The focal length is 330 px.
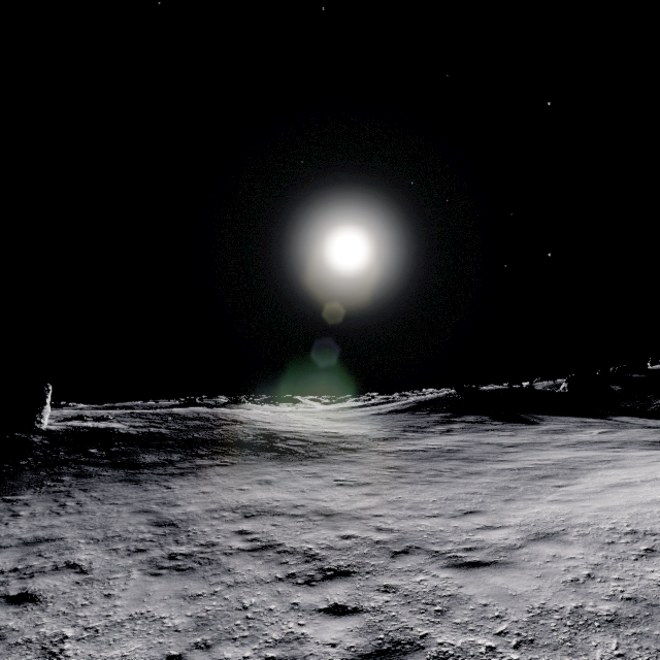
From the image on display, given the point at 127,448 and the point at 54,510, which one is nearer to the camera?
the point at 54,510

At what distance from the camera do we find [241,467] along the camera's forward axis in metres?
14.9

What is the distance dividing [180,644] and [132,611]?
145 cm

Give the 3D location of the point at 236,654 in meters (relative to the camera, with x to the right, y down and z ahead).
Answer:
(-1.19, 4.15, 4.22)

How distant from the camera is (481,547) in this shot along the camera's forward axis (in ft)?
20.8

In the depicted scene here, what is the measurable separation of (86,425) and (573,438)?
2988 cm

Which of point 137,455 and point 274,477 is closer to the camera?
point 274,477

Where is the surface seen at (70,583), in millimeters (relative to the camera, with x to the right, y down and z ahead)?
(-4977, 4858, 6332)

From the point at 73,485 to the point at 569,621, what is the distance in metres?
16.4

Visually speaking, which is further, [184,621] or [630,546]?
[630,546]

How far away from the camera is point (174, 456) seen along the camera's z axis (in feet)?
55.8

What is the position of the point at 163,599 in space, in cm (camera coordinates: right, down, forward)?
(-281, 455, 556)

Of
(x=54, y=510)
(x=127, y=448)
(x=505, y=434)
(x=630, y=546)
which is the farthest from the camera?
(x=505, y=434)

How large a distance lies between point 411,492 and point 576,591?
6.19 meters

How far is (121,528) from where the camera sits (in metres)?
8.88

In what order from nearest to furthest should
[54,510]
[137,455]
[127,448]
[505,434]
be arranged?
[54,510], [137,455], [127,448], [505,434]

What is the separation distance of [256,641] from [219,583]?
189cm

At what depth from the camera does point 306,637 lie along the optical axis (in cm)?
439

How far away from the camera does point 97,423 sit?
23.8 meters

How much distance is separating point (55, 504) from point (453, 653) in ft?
43.1

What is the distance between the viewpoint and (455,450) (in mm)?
16234

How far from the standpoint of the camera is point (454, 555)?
20.3 feet

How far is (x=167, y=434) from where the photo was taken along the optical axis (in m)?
21.6
